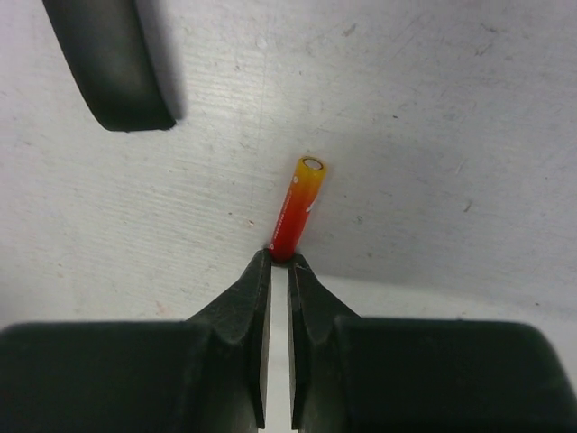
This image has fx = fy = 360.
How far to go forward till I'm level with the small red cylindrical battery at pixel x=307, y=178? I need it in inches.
about 0.2in
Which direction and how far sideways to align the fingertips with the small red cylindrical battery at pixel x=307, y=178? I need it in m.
0.010m to the right
